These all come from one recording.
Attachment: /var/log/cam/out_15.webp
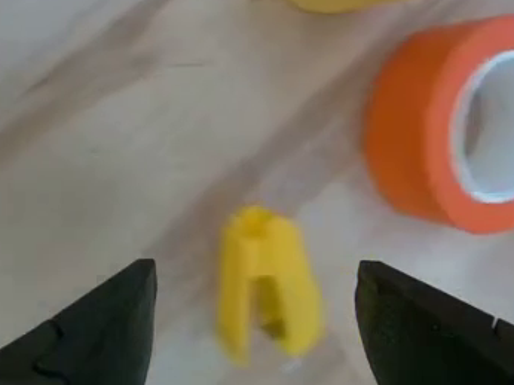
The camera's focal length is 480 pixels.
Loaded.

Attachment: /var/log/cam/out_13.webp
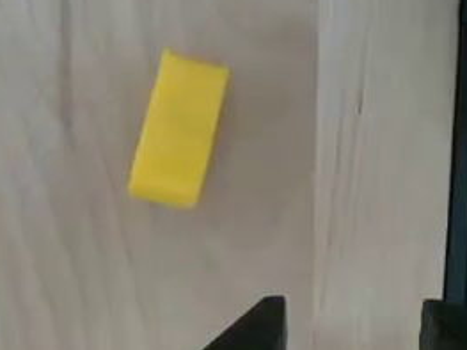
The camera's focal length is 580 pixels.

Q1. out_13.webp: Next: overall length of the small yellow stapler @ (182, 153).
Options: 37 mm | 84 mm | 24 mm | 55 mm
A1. 37 mm

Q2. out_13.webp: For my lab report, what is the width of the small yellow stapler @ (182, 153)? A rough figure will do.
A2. 17 mm.

